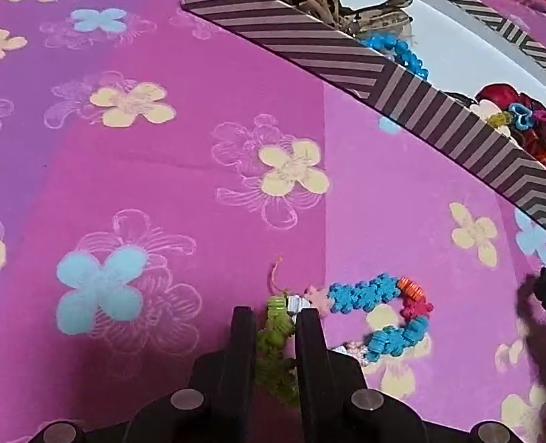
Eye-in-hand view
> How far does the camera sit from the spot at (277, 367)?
Its depth is about 142 mm.
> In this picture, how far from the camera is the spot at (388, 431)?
It's about 68 mm away.
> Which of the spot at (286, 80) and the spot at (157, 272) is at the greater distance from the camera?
The spot at (286, 80) is farther.
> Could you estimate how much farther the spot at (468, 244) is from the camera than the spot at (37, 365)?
Approximately 80 mm.
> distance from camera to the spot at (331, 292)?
Around 170 mm.
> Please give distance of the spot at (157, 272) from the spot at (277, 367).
approx 59 mm
